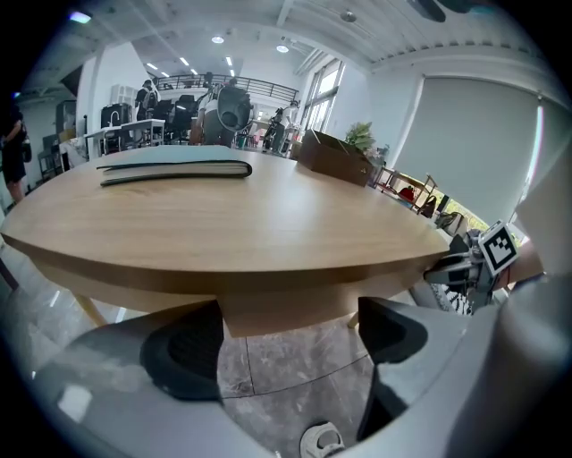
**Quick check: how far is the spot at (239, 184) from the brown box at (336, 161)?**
30.6 centimeters

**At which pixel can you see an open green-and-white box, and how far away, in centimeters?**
This image doesn't seem to have an open green-and-white box in it.

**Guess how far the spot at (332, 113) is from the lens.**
268.9 centimeters

